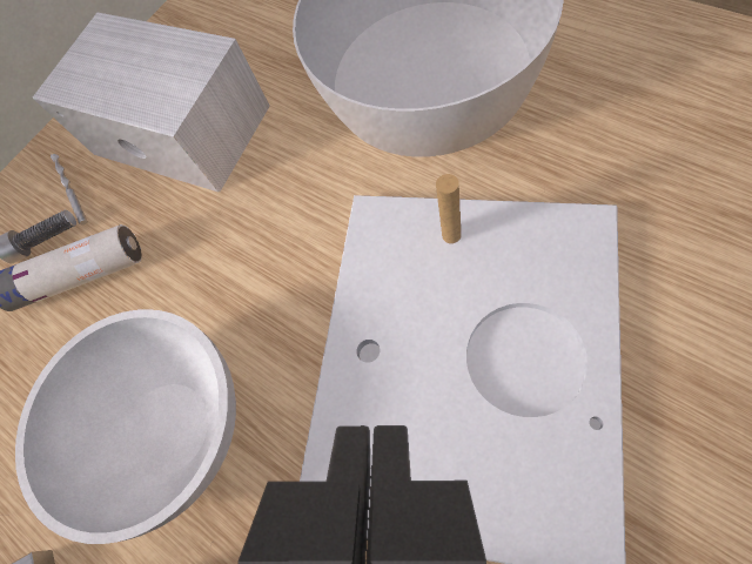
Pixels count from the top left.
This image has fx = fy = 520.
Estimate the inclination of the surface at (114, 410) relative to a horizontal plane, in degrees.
39
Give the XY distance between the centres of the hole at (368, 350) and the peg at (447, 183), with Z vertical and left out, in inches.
2.5
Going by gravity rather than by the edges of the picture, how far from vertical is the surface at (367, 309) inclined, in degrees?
90
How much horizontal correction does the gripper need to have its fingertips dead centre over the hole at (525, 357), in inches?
2.5
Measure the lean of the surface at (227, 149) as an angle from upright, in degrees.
0
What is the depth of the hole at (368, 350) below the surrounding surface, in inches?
0.3
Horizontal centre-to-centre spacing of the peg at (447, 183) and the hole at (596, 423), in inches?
3.8
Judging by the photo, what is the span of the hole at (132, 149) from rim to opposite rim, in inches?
0.6
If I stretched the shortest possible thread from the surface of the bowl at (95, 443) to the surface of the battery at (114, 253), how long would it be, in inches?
1.7
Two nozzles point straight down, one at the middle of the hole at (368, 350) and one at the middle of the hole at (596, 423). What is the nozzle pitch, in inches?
3.7
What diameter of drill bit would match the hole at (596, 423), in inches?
0.2
